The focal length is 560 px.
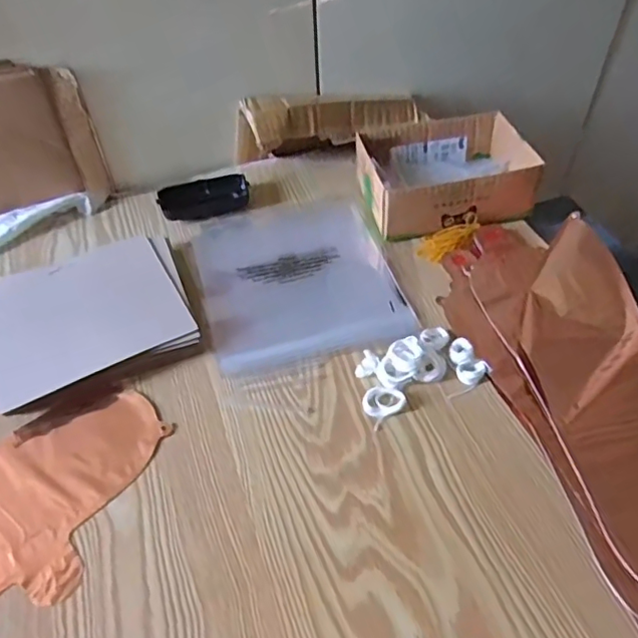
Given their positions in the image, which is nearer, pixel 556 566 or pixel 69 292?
pixel 556 566

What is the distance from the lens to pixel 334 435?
49.5cm

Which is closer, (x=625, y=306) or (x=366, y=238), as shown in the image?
(x=625, y=306)

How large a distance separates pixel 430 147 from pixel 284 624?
56.0 centimetres

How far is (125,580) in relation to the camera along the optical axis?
423 millimetres

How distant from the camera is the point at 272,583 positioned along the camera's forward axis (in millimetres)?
417

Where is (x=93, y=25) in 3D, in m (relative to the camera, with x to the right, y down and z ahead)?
(-0.252, -0.329, 0.632)

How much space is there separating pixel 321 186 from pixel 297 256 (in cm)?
13.5

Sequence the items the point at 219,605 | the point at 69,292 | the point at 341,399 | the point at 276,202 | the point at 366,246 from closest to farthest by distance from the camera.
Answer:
1. the point at 219,605
2. the point at 341,399
3. the point at 69,292
4. the point at 366,246
5. the point at 276,202

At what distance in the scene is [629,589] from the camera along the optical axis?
1.325 feet

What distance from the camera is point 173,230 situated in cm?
69.0

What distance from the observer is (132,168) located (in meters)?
0.73

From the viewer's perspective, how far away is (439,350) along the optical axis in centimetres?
54.4

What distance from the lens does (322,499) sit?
1.507 feet

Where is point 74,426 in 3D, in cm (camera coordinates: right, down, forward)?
(-22.6, 10.0, 51.5)

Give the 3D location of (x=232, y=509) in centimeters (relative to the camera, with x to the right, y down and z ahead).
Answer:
(-7.1, 15.5, 45.5)

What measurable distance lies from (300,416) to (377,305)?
156 millimetres

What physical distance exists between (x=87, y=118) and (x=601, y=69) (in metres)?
0.78

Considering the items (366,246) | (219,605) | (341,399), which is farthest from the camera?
(366,246)

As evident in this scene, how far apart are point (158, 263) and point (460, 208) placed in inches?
13.43

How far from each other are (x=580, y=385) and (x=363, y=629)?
0.28 meters

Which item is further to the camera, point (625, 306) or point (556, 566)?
point (625, 306)

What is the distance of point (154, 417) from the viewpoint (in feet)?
1.69
